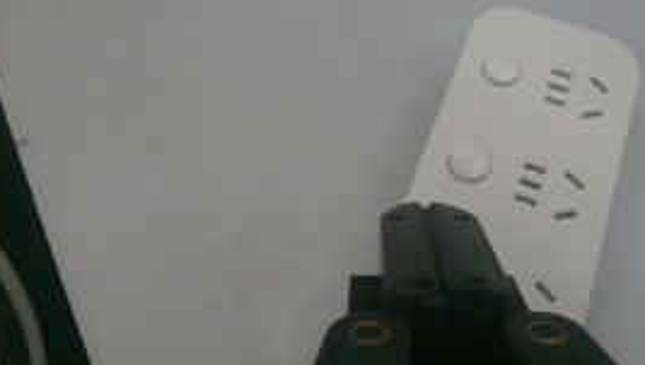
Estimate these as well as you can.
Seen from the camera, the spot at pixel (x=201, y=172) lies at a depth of 0.221m.
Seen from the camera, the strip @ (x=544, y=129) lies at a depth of 0.186m.
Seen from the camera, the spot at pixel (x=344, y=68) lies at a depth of 0.239m.
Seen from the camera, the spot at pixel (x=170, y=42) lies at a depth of 0.249m.
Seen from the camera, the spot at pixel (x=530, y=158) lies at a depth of 0.181m.
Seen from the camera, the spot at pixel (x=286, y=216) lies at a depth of 0.211m.
